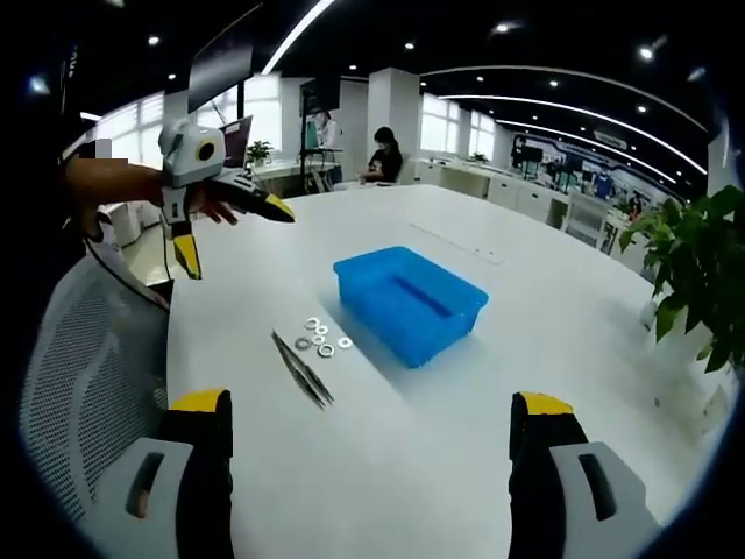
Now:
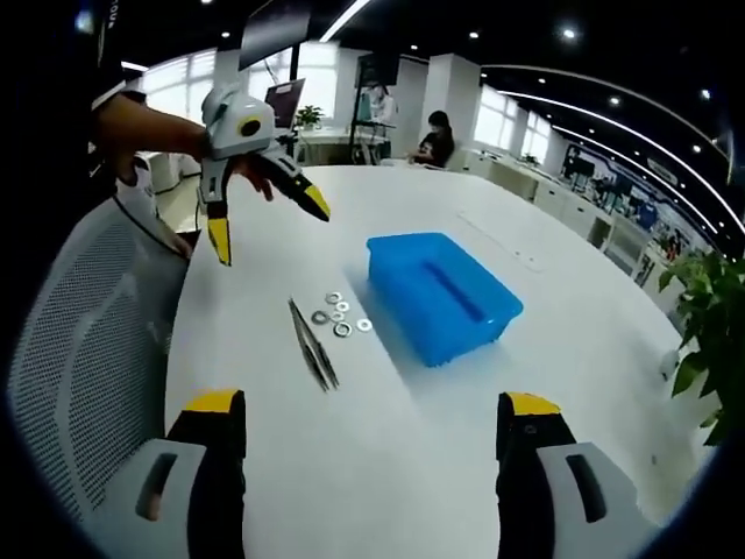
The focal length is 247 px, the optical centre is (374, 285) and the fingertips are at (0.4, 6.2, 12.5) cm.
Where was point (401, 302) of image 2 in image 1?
[374, 315]
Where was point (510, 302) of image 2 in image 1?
[476, 295]
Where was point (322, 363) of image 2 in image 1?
[314, 384]
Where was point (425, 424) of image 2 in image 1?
[419, 420]
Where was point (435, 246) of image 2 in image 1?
[399, 259]
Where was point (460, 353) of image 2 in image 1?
[438, 350]
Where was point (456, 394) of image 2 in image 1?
[442, 388]
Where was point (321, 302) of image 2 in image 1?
[301, 329]
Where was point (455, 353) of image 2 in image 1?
[434, 351]
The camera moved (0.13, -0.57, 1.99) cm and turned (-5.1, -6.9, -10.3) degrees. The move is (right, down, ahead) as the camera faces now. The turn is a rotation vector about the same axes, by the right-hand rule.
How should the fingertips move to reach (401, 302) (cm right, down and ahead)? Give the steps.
Match in image 1: (374, 315)
Lens distortion: small
Without the rotation = (374, 315) rotated by (5.1, 6.9, 10.3) degrees = (400, 295)
Disparity in y = 295 - 302 = -7 px, too small to triangulate
Estimated depth: about 25.1 cm
Right of the camera = (x - centre x) * depth / focal length = (401 - 374) * 25.1 / 247 = 2.7 cm
Down from the camera = (y - centre y) * depth / focal length = (302 - 285) * 25.1 / 247 = 1.7 cm
Offset = (right, down, depth) - fingertips = (2.7, 1.7, 25.1) - (0.4, 6.2, 12.5) = (2.3, -4.5, 12.6) cm
Is that point where the fingertips would close? no
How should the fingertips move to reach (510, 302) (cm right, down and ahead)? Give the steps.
Match in image 1: (476, 295)
Lens distortion: too large to triangulate
Estimated depth: about 24.4 cm
Right of the camera: about 15.0 cm
Down from the camera: about 1.9 cm
Offset = (right, down, depth) - fingertips = (15.0, 1.9, 24.4) - (0.4, 6.2, 12.5) = (14.6, -4.3, 11.9) cm
Is that point where the fingertips would close? no
